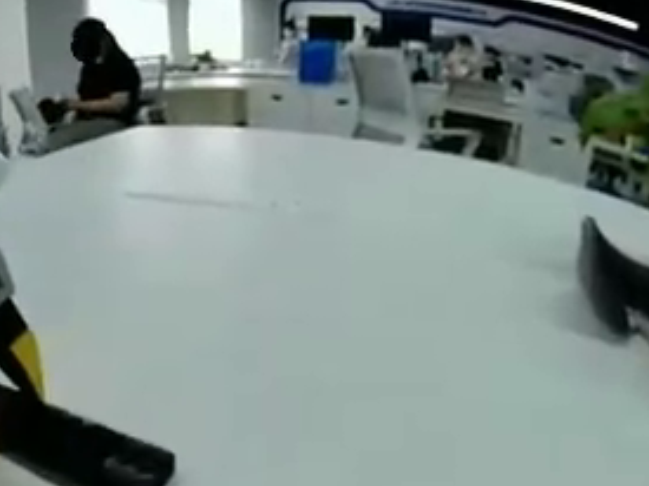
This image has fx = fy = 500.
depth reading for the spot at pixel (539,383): 12.7 in
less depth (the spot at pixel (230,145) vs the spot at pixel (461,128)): The spot at pixel (230,145)
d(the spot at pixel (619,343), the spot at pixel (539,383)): 5.3 in
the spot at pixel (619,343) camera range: 15.4 in
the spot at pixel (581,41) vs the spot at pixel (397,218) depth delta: 146.7 in
